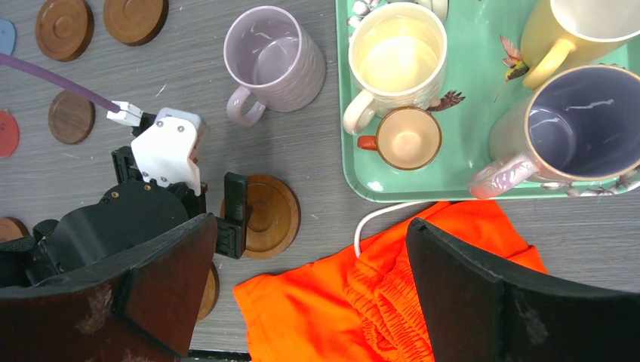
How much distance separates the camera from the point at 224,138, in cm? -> approximately 44.9 cm
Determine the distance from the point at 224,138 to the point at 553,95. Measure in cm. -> approximately 37.4 cm
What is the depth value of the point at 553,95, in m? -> approximately 0.288 m
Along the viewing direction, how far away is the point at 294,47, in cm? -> approximately 42.1 cm
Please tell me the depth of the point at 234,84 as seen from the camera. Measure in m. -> approximately 0.448 m
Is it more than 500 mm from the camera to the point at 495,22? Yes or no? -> no
